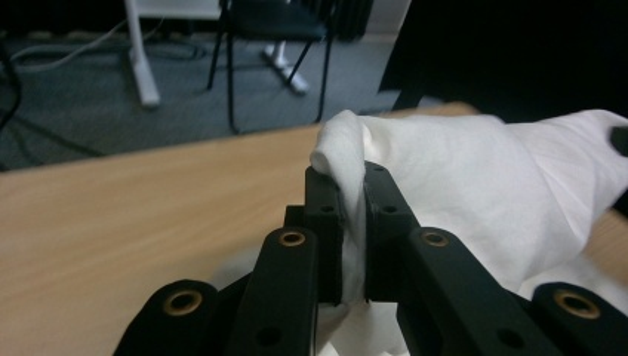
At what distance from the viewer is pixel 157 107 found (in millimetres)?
1410

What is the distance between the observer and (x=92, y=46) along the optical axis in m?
1.64

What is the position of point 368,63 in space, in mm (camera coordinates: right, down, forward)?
(378, -809, 2255)

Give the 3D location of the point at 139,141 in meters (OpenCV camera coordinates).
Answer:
(-0.671, -0.141, 1.233)

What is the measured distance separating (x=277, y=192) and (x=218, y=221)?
0.07m

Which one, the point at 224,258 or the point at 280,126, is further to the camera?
the point at 280,126

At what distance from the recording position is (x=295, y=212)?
0.09m

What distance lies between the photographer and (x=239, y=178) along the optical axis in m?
0.35

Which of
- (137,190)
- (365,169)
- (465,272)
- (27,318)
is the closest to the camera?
(465,272)

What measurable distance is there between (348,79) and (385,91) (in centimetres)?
45.1

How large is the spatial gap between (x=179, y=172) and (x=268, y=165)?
97 mm

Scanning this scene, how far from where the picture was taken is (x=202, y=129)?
4.452ft

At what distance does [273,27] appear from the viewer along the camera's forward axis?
46.30 inches

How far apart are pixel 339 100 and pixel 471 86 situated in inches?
27.81

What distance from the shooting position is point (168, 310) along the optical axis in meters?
0.06

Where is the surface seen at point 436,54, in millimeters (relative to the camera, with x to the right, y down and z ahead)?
(523, -532, 1373)

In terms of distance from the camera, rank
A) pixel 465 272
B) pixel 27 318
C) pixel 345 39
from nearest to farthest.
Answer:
pixel 465 272
pixel 27 318
pixel 345 39

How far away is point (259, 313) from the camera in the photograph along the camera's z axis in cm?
5.3

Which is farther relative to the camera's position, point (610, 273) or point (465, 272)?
point (610, 273)

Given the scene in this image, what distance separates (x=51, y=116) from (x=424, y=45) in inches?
60.78

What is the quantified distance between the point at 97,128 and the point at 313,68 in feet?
4.01

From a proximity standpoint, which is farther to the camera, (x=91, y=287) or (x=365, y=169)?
(x=91, y=287)

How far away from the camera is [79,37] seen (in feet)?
5.49
